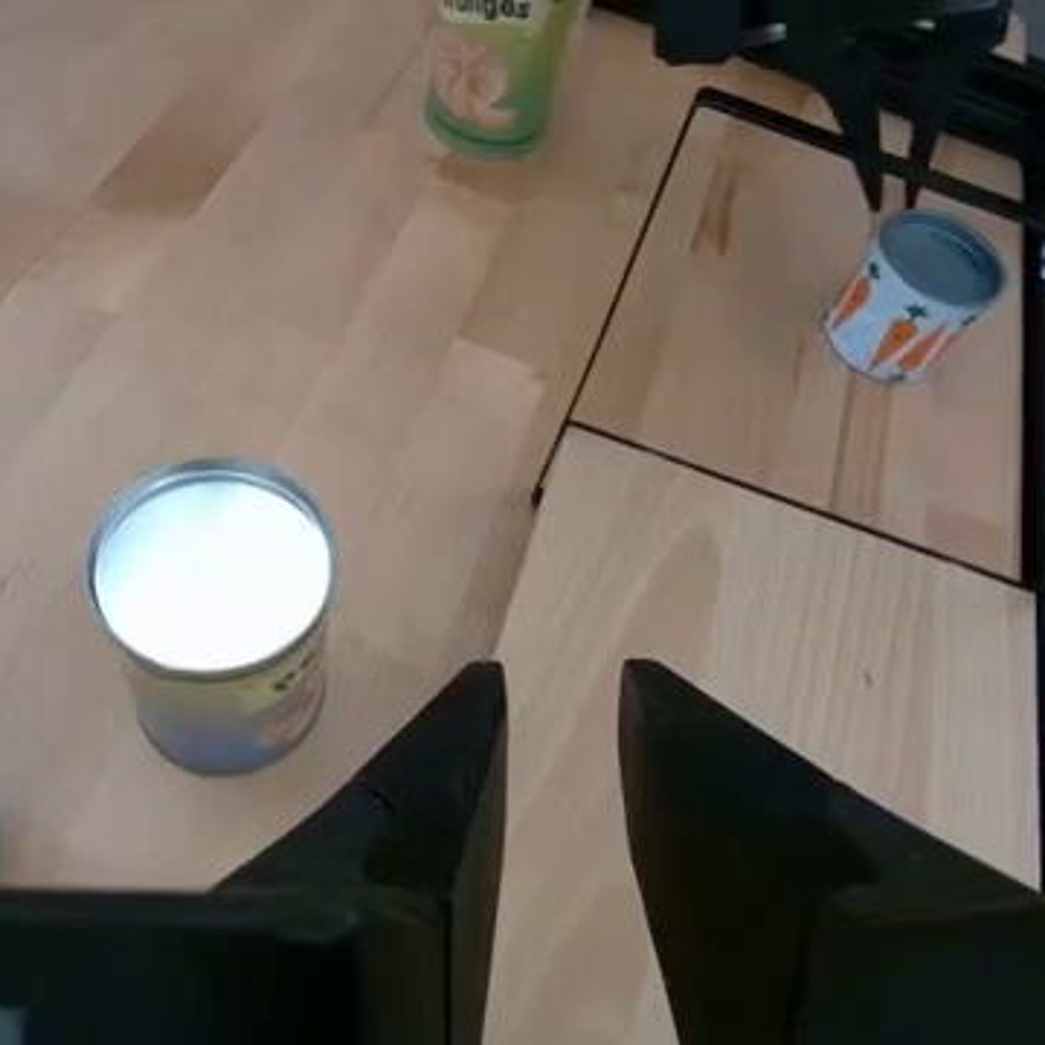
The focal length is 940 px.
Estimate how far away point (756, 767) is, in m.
0.077
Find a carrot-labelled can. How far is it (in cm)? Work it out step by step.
Pixel: (921, 291)
Endpoints: (868, 377), (962, 223)
Size in pixels = √((962 − 868)² + (377 − 223)²) = 180 px
Physical size ≈ 8.4 cm
Distance = focal length × physical size ÷ size in pixels = 940 × 8.4 ÷ 180 = 43.9 cm
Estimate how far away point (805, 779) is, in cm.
7.5
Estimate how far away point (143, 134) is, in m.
0.476
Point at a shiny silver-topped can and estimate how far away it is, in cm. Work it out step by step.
Pixel: (213, 552)
Endpoints: (100, 616), (326, 616)
Size in pixels = 326 − 100 = 226 px
Physical size ≈ 5.9 cm
Distance = focal length × physical size ÷ size in pixels = 940 × 5.9 ÷ 226 = 24.5 cm
